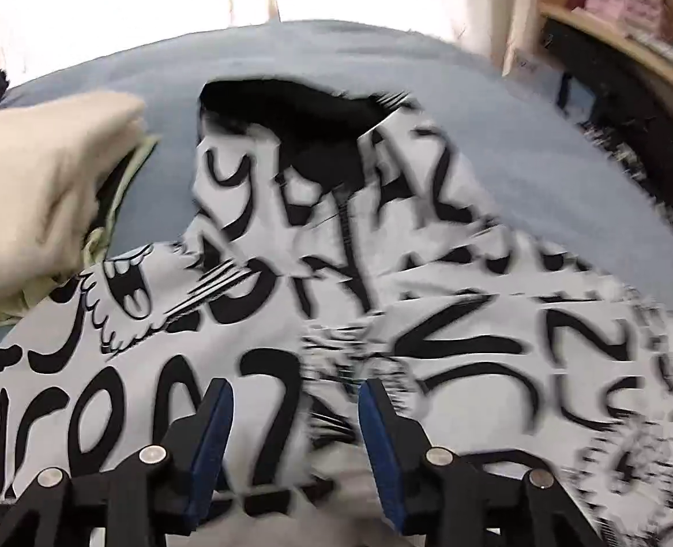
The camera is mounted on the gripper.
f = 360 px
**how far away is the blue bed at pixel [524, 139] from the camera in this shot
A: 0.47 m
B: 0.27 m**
A: 0.47 m

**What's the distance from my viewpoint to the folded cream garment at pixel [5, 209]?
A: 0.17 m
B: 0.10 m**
A: 0.17 m

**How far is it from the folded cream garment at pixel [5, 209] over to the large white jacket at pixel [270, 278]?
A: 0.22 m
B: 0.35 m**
A: 0.22 m

